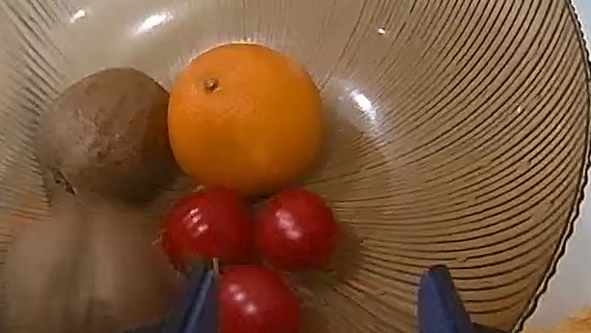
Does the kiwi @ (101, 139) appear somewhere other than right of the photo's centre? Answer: Yes.
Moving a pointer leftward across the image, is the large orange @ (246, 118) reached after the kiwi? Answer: No.
